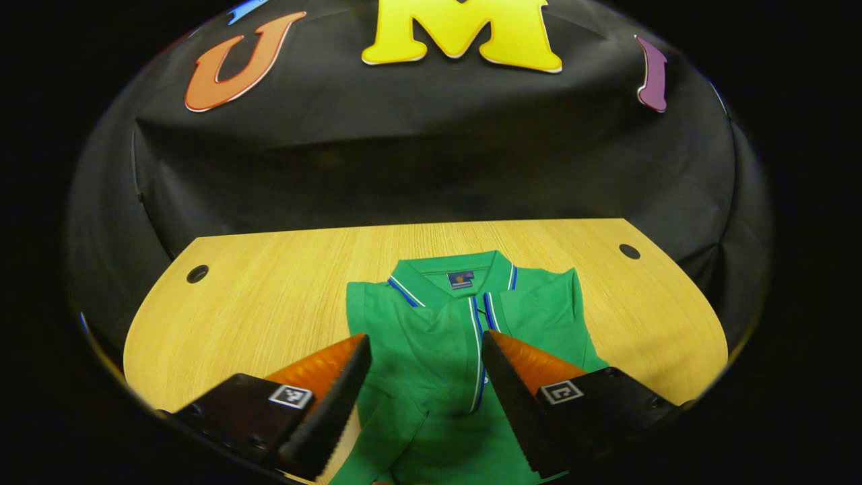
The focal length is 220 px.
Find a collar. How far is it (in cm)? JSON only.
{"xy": [423, 294], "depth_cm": 23.7}
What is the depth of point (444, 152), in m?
0.30
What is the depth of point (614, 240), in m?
0.30
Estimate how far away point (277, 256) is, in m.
0.28
